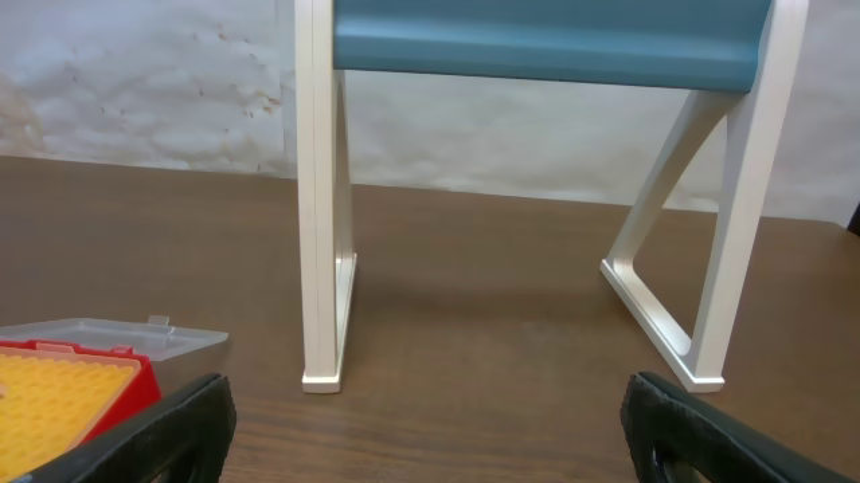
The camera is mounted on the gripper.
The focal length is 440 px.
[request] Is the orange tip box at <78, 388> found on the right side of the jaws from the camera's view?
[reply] No
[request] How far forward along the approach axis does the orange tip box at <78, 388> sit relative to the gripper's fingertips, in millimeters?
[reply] 88 millimeters
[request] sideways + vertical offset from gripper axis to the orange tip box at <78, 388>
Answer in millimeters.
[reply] Left: 184 millimeters and down: 101 millimeters
